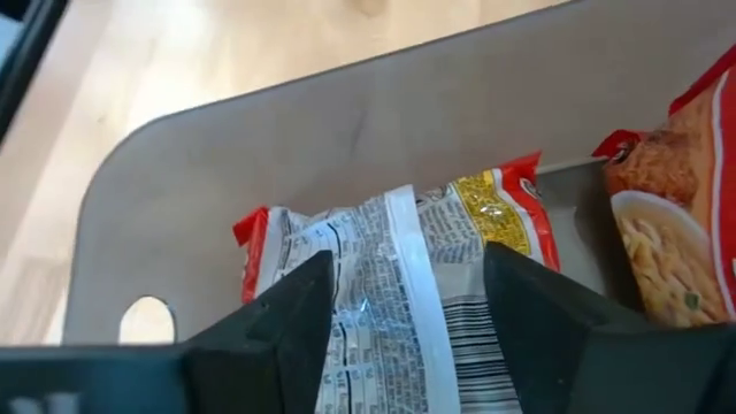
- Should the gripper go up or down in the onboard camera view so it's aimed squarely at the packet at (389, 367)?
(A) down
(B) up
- (A) down
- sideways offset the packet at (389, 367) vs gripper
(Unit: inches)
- 0.2 in left.
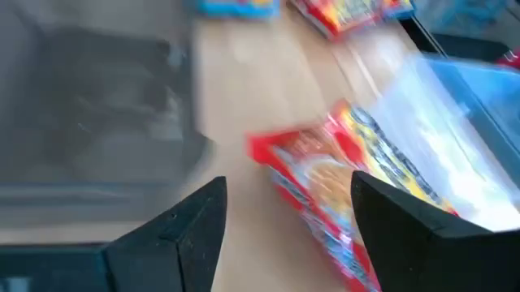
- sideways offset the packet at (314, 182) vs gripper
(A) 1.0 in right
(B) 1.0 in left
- (A) 1.0 in right
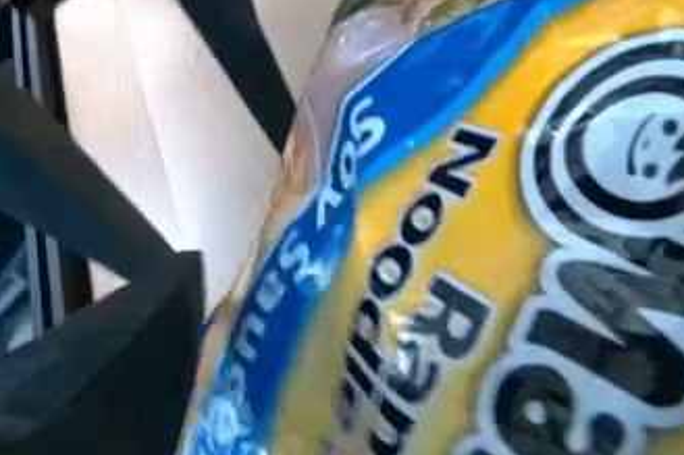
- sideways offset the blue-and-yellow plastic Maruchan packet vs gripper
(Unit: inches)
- 0.8 in right.
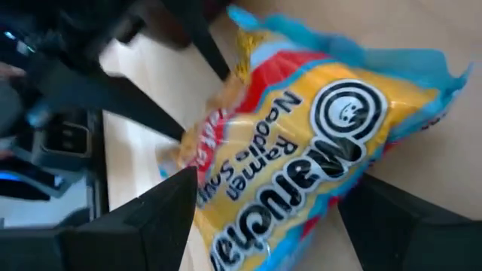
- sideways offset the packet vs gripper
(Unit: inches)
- 0.6 in right.
